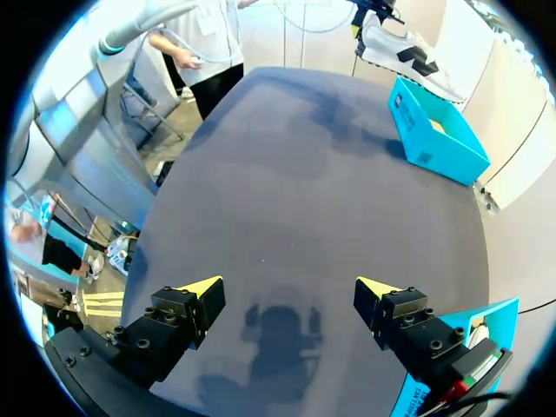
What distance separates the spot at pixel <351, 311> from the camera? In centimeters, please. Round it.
About 28cm from the camera.

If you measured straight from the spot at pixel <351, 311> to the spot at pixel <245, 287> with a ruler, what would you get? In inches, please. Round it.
It comes to 8in.

